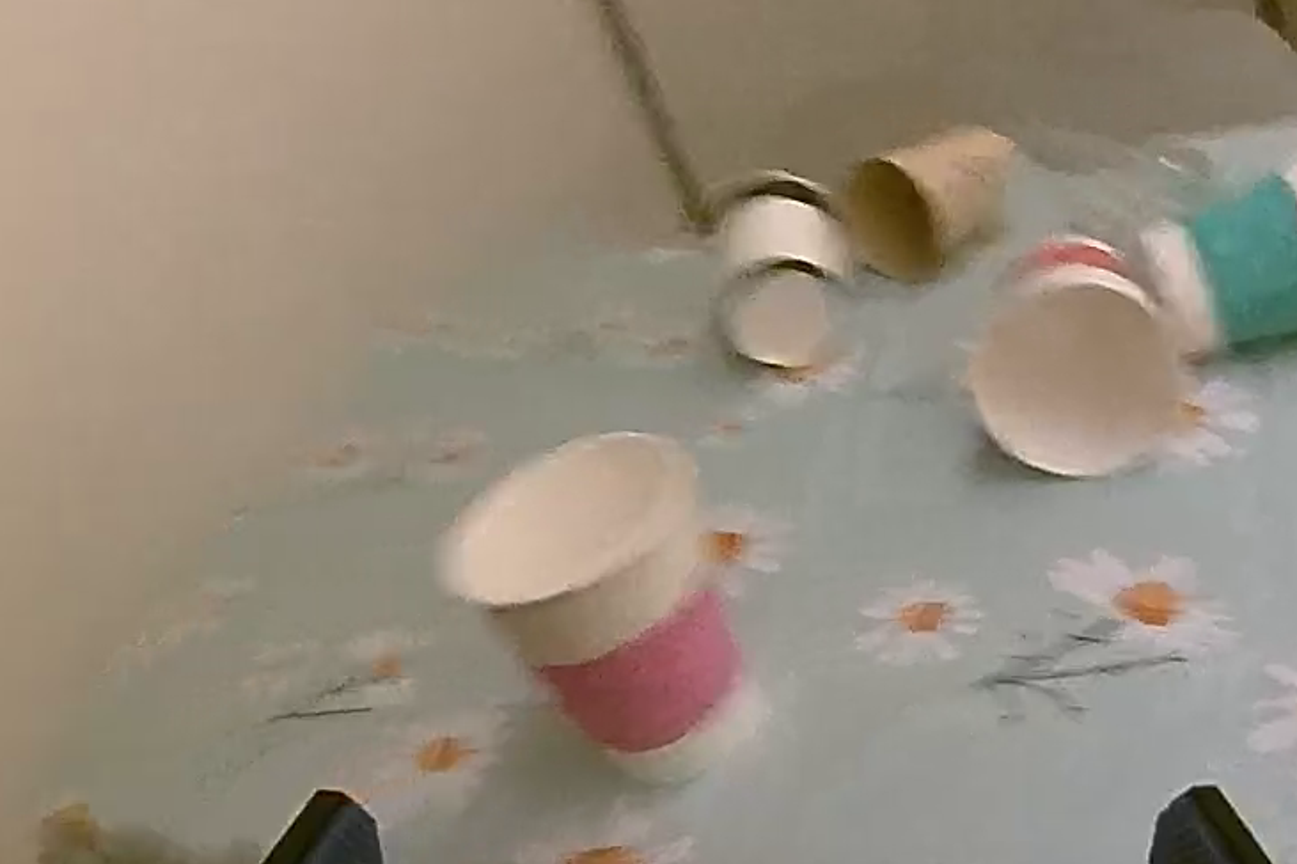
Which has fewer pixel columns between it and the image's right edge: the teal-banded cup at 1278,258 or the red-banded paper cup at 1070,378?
the teal-banded cup
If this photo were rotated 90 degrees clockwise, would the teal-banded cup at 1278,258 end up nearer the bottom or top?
bottom
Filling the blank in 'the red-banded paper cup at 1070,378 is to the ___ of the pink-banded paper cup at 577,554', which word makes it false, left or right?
left
